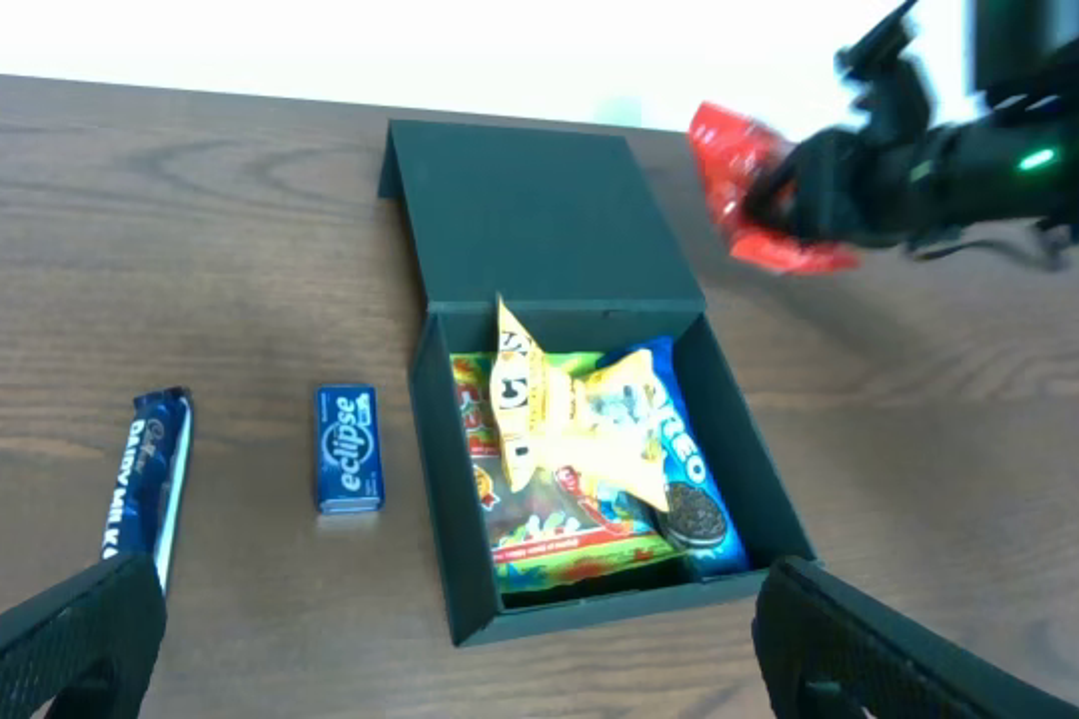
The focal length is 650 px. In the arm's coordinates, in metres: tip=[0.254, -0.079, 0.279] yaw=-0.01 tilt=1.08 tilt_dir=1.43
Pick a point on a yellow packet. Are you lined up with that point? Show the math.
Yellow packet: at (576, 422)
Spot straight below the gripper: below the picture
Gap right in the picture: about 0.134 m
Gap up in the picture: about 0.173 m
Picture right, in the arm's axes = (cos(yaw), sin(yaw)) = (cos(-0.01), sin(-0.01)) = (1.000, -0.010)
Picture up, in the arm's axes = (-sin(yaw), cos(yaw)) = (0.010, 1.000)
Move = gap right * picture right + gap up * picture up = 0.134 * (1.000, -0.010) + 0.173 * (0.010, 1.000) = (0.136, 0.172) m
New position = tip + move = (0.254, -0.079) + (0.136, 0.172) = (0.390, 0.093) m
Distance to move = sqrt(0.136^2 + 0.172^2) = 0.219 m
Lined up (within 0.02 m)? 0.219 >= 0.02, so no
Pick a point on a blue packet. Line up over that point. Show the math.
Blue packet: at (700, 526)
Spot straight below the gripper: below the picture
Gap right in the picture: about 0.217 m
Gap up in the picture: about 0.120 m
Picture right, in the arm's axes = (cos(yaw), sin(yaw)) = (cos(-0.01), sin(-0.01)) = (1.000, -0.010)
Picture up, in the arm's axes = (-sin(yaw), cos(yaw)) = (0.010, 1.000)
Move = gap right * picture right + gap up * picture up = 0.217 * (1.000, -0.010) + 0.120 * (0.010, 1.000) = (0.218, 0.118) m
New position = tip + move = (0.254, -0.079) + (0.218, 0.118) = (0.472, 0.039) m
Distance to move = sqrt(0.218^2 + 0.118^2) = 0.248 m
Lined up to begin with (within 0.02 m)? 0.248 >= 0.02, so no
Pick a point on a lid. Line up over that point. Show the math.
Lid: at (536, 216)
Spot straight below the gripper: below the picture
Gap right in the picture: about 0.108 m
Gap up in the picture: about 0.320 m
Picture right, in the arm's axes = (cos(yaw), sin(yaw)) = (cos(-0.01), sin(-0.01)) = (1.000, -0.010)
Picture up, in the arm's axes = (-sin(yaw), cos(yaw)) = (0.010, 1.000)
Move = gap right * picture right + gap up * picture up = 0.108 * (1.000, -0.010) + 0.320 * (0.010, 1.000) = (0.111, 0.319) m
New position = tip + move = (0.254, -0.079) + (0.111, 0.319) = (0.365, 0.240) m
Distance to move = sqrt(0.111^2 + 0.319^2) = 0.338 m
Lined up to begin with (within 0.02 m)? 0.338 >= 0.02, so no
